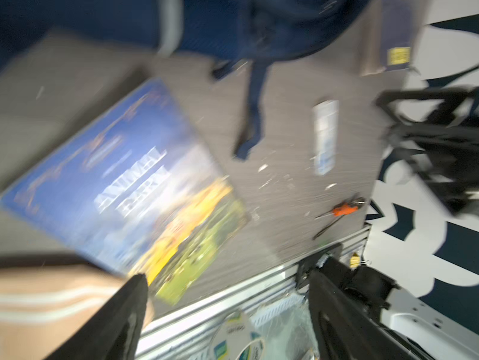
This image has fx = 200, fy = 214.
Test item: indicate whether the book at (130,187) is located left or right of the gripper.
It's left for the book at (130,187).
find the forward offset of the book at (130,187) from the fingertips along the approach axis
11.1 cm along the approach axis.
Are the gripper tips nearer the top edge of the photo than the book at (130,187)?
No.
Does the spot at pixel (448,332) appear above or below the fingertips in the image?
In the image, the spot at pixel (448,332) is below the fingertips.
